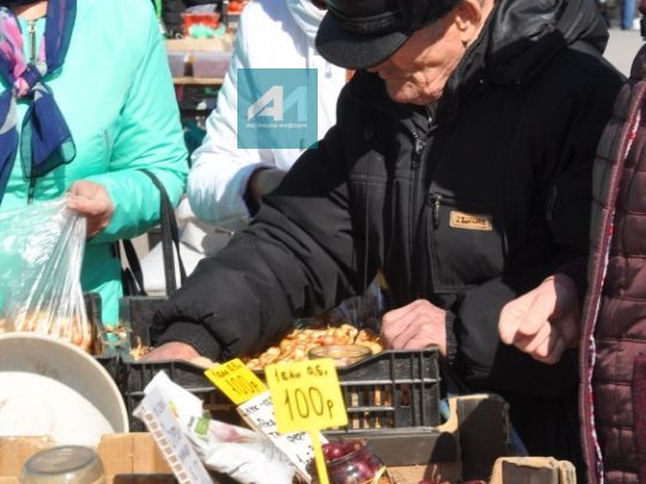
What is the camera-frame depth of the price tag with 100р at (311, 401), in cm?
225.2
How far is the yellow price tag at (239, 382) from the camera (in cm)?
239.3
